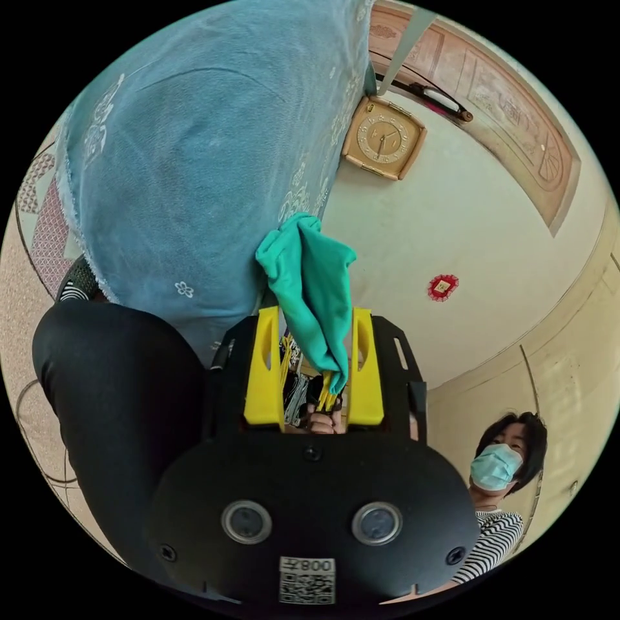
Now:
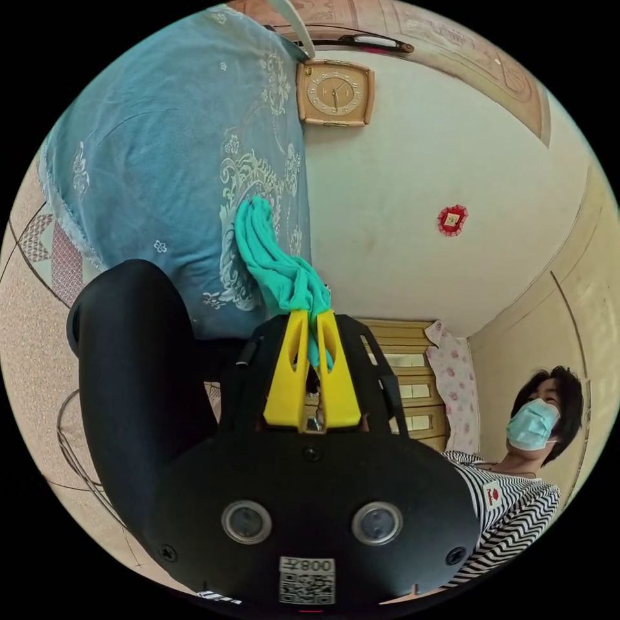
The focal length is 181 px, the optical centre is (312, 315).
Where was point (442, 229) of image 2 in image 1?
[430, 293]
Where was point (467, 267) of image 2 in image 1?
[443, 329]
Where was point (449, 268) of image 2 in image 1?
[426, 327]
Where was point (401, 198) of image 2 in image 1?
[403, 257]
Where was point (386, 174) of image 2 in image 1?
[398, 231]
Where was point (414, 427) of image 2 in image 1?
hidden
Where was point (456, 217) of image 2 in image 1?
[447, 285]
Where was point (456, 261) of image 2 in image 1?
[435, 322]
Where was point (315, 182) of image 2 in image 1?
[330, 218]
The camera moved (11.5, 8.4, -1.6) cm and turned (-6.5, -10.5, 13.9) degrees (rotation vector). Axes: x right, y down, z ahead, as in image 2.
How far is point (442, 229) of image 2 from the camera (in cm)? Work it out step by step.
Match in image 1: (430, 293)
Lens distortion: too large to triangulate
Depth by eye ≈ 112.1 cm
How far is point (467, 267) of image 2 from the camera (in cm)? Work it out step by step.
Match in image 1: (443, 329)
Lens distortion: too large to triangulate
Depth by eye ≈ 135.9 cm
